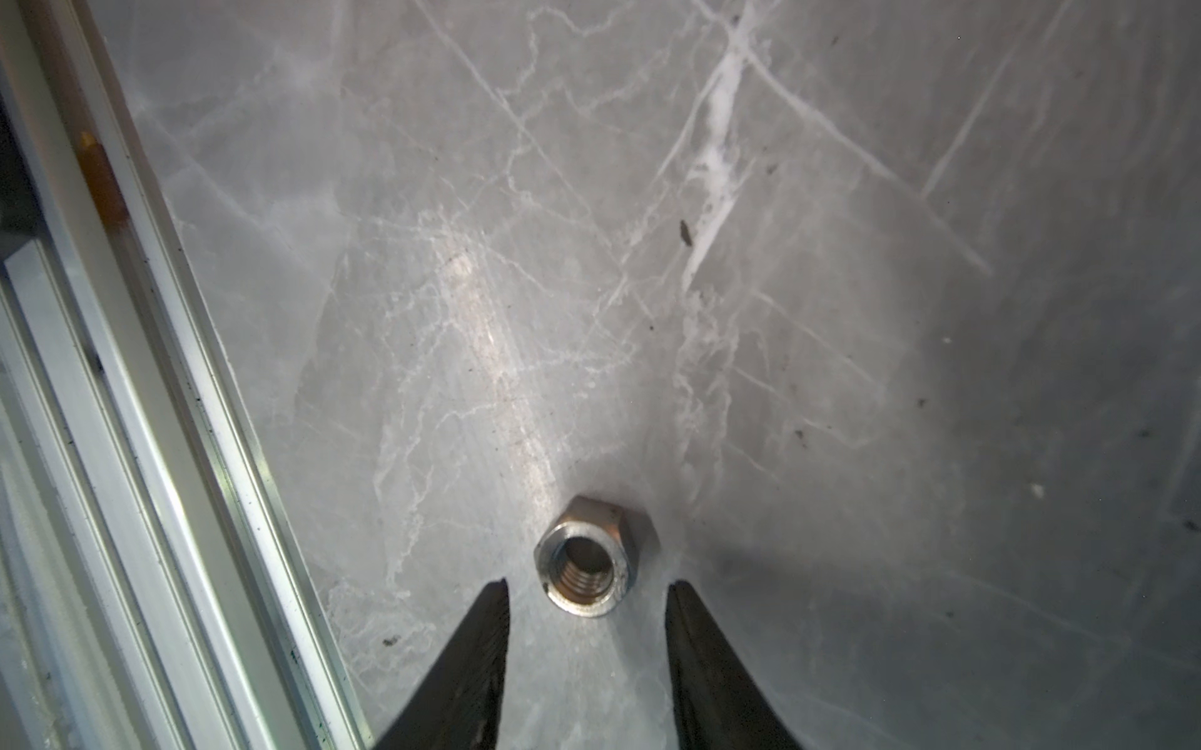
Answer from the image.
Find the true width of the silver nut. Answer: About 24 mm
